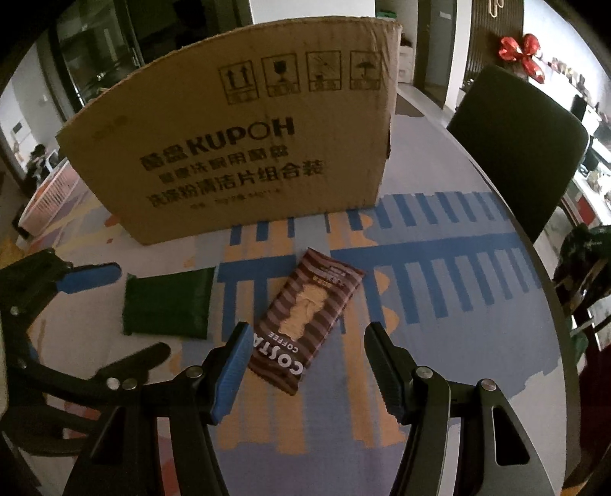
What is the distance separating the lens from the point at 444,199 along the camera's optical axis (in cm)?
19.4

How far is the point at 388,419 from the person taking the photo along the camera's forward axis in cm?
11.1

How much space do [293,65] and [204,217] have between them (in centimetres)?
13.5

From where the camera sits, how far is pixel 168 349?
0.12 meters

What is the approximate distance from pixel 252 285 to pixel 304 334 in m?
0.06

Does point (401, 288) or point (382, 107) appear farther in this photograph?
point (401, 288)

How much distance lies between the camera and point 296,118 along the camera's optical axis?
0.11 m

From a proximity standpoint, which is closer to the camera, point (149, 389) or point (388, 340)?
point (149, 389)

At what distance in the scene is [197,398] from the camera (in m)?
0.06

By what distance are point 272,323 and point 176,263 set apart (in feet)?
0.36

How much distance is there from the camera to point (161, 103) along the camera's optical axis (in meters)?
0.09

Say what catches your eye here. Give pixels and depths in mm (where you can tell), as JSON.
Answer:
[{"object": "dark chair", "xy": [519, 145]}, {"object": "pink slatted basket", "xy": [50, 195]}, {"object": "table", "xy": [477, 336], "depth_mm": 128}, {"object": "tall cardboard box", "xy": [244, 153], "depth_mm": 130}]

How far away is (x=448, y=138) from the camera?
0.833ft

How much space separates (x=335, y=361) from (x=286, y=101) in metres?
0.15

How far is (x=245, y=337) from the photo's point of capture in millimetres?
105

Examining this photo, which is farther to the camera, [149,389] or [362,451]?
[362,451]

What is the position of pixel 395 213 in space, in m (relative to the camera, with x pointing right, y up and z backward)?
(0.074, 0.041, -0.189)

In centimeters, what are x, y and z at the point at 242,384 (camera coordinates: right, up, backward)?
(-4.2, -7.7, -13.0)
